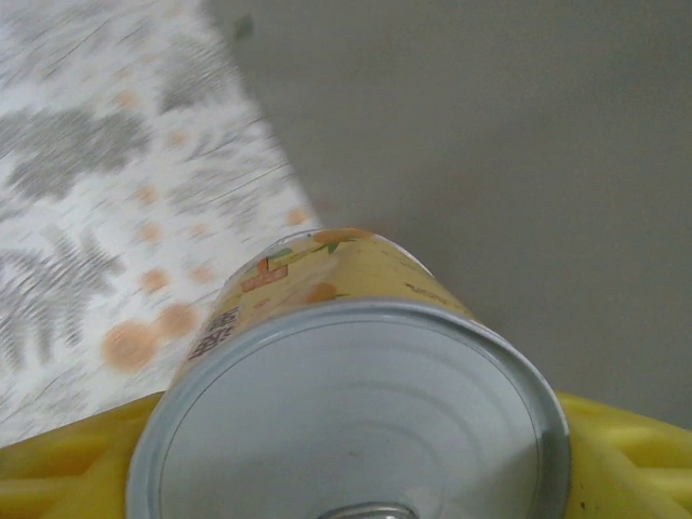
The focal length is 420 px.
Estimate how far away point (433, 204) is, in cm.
23.6
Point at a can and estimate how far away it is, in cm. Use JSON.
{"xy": [340, 389], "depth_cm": 6.4}
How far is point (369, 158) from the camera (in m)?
0.27
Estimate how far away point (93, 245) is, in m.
0.35
